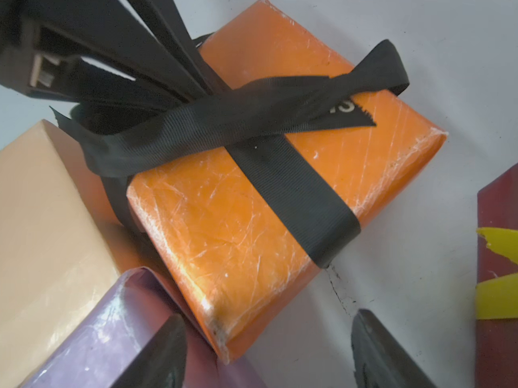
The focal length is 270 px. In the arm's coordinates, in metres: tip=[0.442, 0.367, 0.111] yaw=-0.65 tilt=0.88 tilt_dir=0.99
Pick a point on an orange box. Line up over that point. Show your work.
Orange box: pixel (239, 266)
Going straight down, the gripper lands at: (248, 321)
Error right in the picture ≈ -0.004 m
Error up in the picture ≈ 0.018 m
Picture right, in the arm's axes = (cos(yaw), sin(yaw)) = (cos(-0.65), sin(-0.65)) = (0.796, -0.605)
Picture up, in the arm's axes = (-sin(yaw), cos(yaw)) = (0.605, 0.796)
Move = error right × picture right + error up × picture up = -0.004 × (0.796, -0.605) + 0.018 × (0.605, 0.796) = (0.008, 0.017) m
New position = tip + move = (0.442, 0.367) + (0.008, 0.017) = (0.450, 0.384) m
Length of the move = √(0.008² + 0.017²) = 0.019 m
Lined up already (within 0.02 m)? 0.019 < 0.02, so yes
